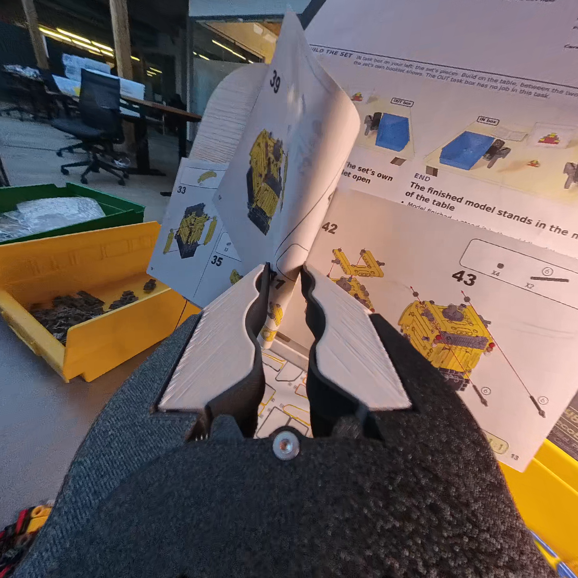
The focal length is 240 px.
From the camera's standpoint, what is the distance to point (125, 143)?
373.4 cm

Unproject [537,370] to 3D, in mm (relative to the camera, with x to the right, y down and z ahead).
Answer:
(150, 49, 146)

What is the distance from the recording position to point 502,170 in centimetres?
16.2

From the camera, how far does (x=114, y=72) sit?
4408 millimetres

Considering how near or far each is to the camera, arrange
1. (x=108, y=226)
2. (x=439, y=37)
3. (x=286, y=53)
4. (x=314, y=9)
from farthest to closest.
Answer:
(x=108, y=226) → (x=314, y=9) → (x=439, y=37) → (x=286, y=53)

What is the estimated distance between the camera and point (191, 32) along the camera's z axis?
4.653 m

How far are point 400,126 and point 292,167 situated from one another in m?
0.126

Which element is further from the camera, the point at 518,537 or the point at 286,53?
the point at 286,53

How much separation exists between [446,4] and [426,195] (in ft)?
0.531

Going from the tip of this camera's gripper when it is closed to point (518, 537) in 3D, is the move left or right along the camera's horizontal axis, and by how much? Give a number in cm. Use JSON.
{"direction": "right", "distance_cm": 4.1}

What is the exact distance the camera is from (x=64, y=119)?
282.7 cm

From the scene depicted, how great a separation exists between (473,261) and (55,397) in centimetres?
43.2

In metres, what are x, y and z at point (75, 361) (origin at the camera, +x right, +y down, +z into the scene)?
(-0.235, 0.079, 0.266)

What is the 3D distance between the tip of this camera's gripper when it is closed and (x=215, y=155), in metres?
0.167

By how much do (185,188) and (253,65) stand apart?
132 mm

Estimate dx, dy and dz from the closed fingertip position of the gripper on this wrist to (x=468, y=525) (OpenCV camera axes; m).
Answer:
(0.031, 0.055, -0.111)

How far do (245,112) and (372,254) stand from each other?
0.183 metres

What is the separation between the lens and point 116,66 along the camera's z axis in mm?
4054

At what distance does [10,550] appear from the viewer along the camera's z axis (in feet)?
0.589

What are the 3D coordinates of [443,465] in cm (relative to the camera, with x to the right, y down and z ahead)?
(3.3, 3.8, 5.2)

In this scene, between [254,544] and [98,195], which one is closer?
[254,544]

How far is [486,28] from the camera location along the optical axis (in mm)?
179

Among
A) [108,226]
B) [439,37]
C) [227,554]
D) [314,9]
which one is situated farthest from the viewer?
[108,226]

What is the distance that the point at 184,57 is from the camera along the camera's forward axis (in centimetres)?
499.9

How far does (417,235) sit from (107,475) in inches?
7.45

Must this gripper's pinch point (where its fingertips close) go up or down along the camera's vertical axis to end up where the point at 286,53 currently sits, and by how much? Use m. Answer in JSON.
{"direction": "up", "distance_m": 0.114}

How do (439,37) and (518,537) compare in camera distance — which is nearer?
(518,537)
